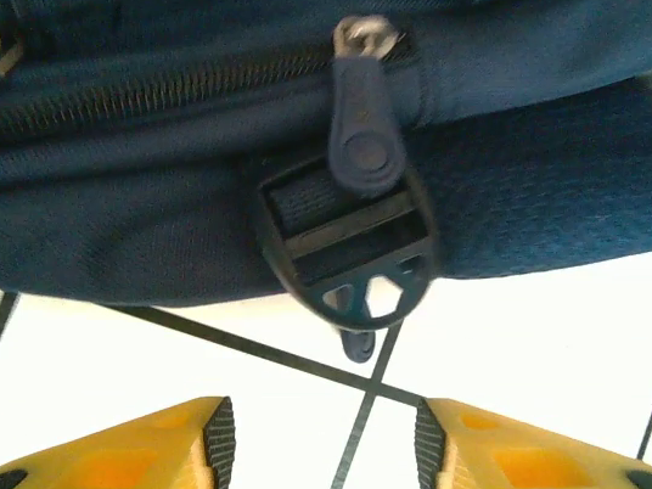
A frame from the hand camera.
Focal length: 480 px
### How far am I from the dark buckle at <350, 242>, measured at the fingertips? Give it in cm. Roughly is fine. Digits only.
4

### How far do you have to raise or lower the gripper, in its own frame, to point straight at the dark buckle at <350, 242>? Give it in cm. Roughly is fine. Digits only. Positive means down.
-3

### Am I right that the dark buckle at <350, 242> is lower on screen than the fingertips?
no

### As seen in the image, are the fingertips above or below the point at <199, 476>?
above

